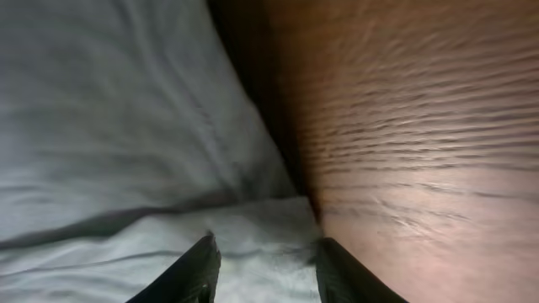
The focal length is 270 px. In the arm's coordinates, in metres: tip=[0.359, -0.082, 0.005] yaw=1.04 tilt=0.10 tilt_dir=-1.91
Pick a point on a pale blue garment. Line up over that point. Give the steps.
Pale blue garment: at (136, 141)
Where the gripper would land: (269, 230)
Error right in the image ≈ -0.048 m
Error up in the image ≈ 0.033 m
Image right, in the arm's axes = (cos(yaw), sin(yaw)) = (cos(1.04), sin(1.04)) = (0.506, 0.862)
Image up, in the arm's axes = (-sin(yaw), cos(yaw)) = (-0.862, 0.506)
Move = error right × image right + error up × image up = -0.048 × (0.506, 0.862) + 0.033 × (-0.862, 0.506) = (-0.053, -0.025) m
Goal = tip + move = (0.359, -0.082) + (-0.053, -0.025) = (0.306, -0.107) m
Length of the move = √((-0.053)² + (-0.025)²) = 0.059 m
Lined up to begin with (within 0.02 m)? 0.059 ≥ 0.02, so no
